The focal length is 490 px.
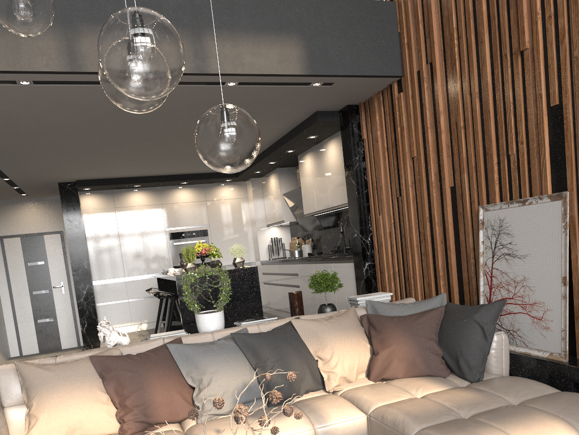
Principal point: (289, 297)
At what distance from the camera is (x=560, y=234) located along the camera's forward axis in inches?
115

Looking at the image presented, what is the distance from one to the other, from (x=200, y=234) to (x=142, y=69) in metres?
7.17

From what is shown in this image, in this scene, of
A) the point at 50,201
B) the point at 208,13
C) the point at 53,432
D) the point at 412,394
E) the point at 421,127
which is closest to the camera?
the point at 53,432

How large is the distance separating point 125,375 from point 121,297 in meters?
5.50

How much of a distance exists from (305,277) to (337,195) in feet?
4.24

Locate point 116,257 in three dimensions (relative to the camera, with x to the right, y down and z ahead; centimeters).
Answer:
(-278, -65, 796)

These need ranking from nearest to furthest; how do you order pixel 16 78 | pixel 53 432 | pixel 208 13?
pixel 53 432, pixel 16 78, pixel 208 13

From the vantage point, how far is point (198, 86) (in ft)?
12.8

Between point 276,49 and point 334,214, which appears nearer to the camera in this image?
point 276,49

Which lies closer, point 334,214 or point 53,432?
point 53,432

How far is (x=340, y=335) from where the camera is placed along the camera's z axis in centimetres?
330

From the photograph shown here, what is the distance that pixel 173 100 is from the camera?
4170 millimetres

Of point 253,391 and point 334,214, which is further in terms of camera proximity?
point 334,214

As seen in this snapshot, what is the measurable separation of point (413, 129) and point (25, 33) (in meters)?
3.26

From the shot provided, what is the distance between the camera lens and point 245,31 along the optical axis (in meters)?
3.72

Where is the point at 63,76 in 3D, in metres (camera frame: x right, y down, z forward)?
(-1.55, -1.52, 3.40)

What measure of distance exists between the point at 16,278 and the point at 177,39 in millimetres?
8277

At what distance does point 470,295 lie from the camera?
3.82 meters

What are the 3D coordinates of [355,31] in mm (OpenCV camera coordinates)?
(536, -2167, 4028)

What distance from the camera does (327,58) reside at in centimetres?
396

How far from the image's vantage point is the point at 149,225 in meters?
8.10

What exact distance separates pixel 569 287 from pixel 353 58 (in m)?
2.46

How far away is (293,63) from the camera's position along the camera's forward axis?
3.86 m
